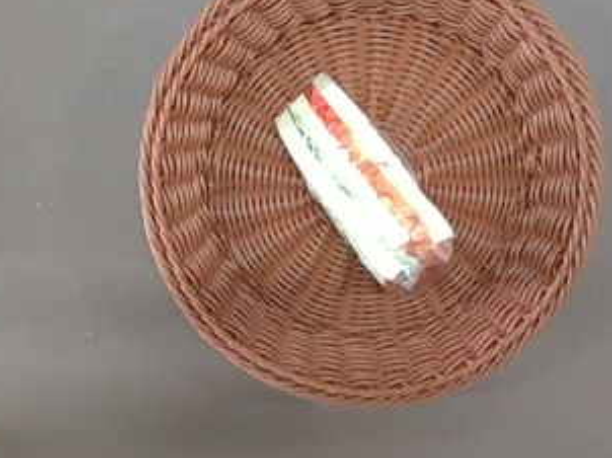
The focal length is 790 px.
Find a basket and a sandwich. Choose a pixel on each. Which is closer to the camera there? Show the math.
Basket: pixel (230, 256), depth ≈ 55.0 cm
Sandwich: pixel (363, 181), depth ≈ 45.7 cm
Comparison: 45.7 < 55.0
Closer to the camera: sandwich
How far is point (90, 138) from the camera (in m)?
0.541
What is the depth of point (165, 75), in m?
0.478
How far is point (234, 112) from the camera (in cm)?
52.5
